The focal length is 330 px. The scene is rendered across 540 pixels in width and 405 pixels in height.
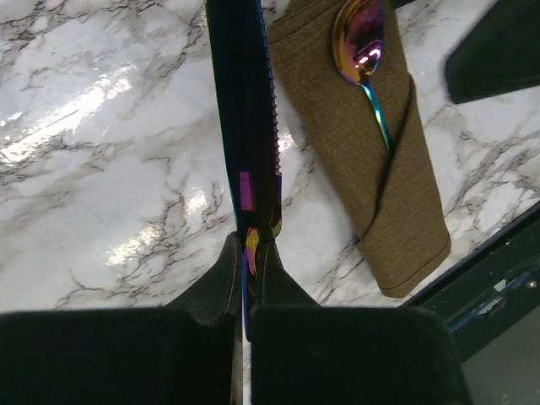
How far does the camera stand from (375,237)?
10.09 inches

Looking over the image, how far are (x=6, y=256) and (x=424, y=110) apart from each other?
0.321 meters

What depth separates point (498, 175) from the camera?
12.50 inches

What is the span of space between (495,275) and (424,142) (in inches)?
8.57

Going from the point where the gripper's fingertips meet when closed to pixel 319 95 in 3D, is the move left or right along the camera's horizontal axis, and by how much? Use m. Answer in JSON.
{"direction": "right", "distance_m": 0.037}

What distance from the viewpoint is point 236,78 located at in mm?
100

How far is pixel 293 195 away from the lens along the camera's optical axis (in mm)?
258

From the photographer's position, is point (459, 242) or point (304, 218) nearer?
point (304, 218)

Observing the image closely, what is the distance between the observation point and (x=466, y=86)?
8.0cm

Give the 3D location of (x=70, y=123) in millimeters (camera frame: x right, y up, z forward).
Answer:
(-122, 50, 197)

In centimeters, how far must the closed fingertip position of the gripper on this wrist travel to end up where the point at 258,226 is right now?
2.2

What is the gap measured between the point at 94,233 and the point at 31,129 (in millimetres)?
73

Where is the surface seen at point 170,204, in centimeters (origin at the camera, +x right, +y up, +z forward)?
(-7.2, 0.1, 23.1)

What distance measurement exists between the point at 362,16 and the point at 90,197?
0.202 metres

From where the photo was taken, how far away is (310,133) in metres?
0.223

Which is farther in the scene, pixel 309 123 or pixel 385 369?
pixel 309 123

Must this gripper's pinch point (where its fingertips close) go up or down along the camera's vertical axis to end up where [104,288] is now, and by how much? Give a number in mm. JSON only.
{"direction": "down", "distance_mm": 41}

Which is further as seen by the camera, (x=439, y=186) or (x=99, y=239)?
(x=439, y=186)

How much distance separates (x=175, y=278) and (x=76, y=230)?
7.6 centimetres

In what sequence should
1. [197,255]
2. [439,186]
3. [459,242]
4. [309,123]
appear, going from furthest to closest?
[459,242] → [439,186] → [197,255] → [309,123]

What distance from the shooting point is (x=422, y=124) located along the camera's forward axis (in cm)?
24.8

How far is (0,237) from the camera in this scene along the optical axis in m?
0.206

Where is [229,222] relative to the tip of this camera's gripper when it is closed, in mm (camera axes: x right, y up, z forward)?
(-26, 7, 100)

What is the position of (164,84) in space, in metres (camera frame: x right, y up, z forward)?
(-0.067, 0.076, 0.206)

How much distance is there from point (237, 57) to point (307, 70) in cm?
11.7

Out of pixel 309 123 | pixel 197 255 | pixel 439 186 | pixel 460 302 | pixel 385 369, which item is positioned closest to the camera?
pixel 385 369

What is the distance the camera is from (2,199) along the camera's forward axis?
7.85 inches
